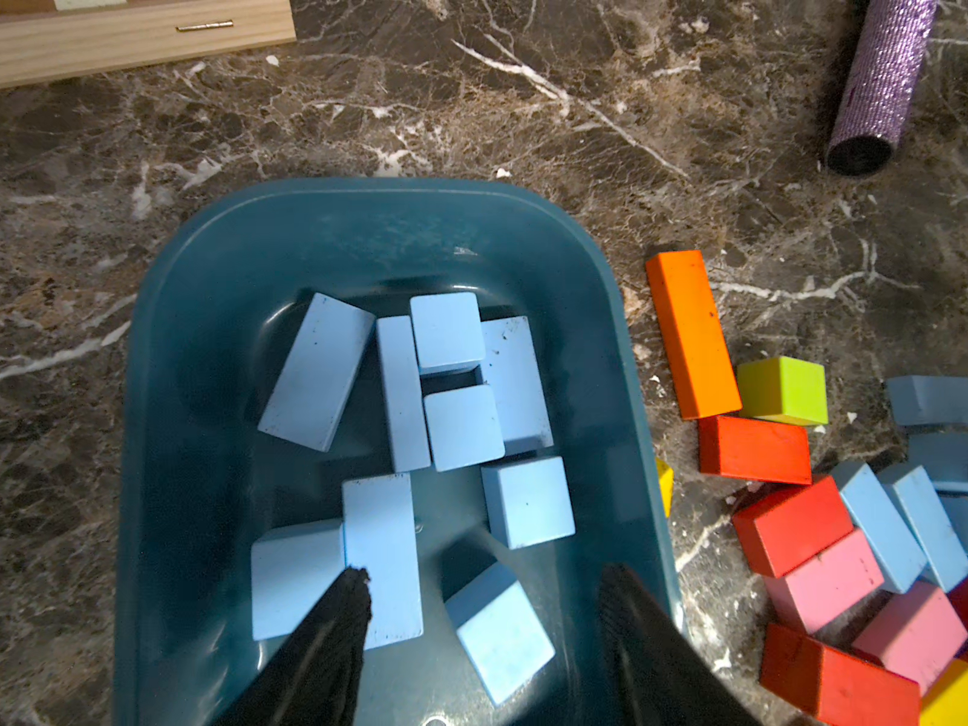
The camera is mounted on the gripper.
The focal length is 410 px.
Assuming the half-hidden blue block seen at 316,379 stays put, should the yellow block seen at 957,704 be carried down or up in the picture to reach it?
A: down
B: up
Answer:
B
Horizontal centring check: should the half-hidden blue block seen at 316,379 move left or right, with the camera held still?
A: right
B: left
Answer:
A
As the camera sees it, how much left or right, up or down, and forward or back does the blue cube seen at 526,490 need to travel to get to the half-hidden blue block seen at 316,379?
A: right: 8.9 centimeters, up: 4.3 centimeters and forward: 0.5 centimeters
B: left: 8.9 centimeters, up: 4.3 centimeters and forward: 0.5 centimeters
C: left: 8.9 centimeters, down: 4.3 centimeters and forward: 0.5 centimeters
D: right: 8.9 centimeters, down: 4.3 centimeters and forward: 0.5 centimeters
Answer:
B
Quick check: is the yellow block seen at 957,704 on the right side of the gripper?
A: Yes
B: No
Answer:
A
